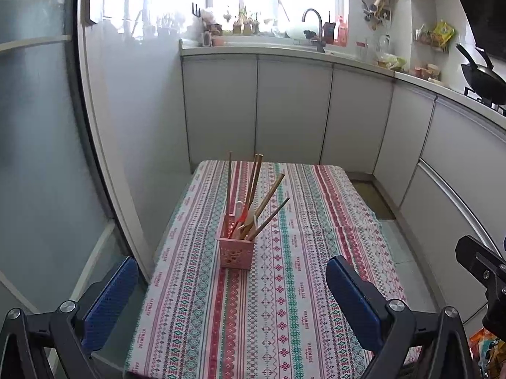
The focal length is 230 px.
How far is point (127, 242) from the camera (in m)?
0.47
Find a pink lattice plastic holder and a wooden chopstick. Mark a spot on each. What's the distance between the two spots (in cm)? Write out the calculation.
Pink lattice plastic holder: at (237, 252), depth ≈ 45.4 cm
Wooden chopstick: at (269, 196), depth ≈ 45.5 cm
Difference in the image plane ≈ 13.4 cm
Depth difference = 45.5 - 45.4 = 0.1 cm
Total distance = √(difference in the image plane² + depth difference²) = √(13.4² + 0.1²) = 13.4 cm
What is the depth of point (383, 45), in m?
1.12
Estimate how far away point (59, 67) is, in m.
0.22
